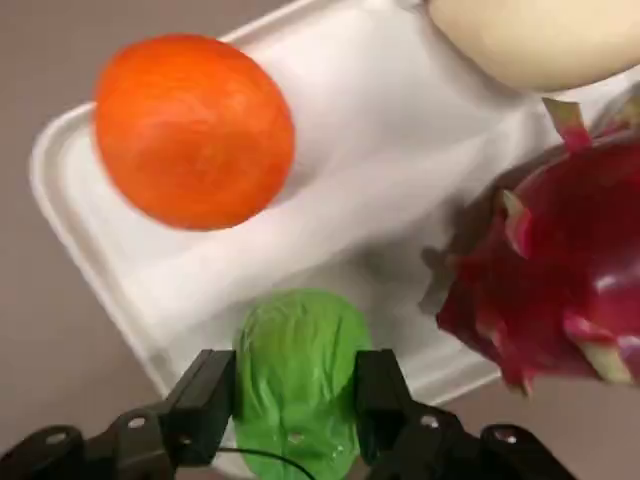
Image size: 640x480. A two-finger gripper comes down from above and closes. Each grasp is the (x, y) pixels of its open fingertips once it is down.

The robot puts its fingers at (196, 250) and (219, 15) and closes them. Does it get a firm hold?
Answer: Yes

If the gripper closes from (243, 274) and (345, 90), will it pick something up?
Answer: No

